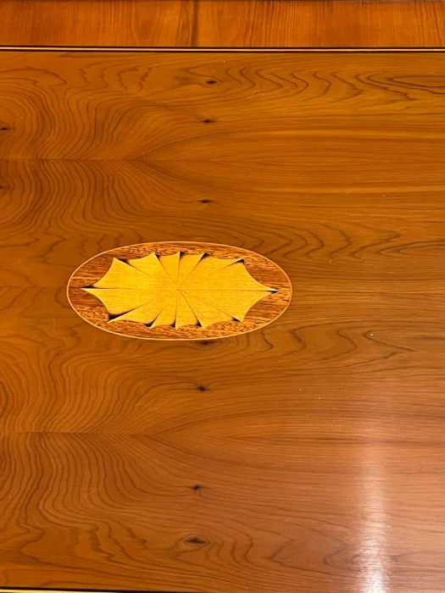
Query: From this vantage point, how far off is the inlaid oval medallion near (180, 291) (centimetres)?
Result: 99.1
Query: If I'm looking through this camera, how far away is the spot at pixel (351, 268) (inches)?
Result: 39.5
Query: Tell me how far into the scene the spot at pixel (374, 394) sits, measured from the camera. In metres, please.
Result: 0.951
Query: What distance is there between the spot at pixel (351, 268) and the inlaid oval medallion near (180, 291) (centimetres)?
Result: 12.6
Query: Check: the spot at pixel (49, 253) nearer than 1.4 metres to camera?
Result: Yes
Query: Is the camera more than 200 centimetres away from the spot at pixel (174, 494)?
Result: No
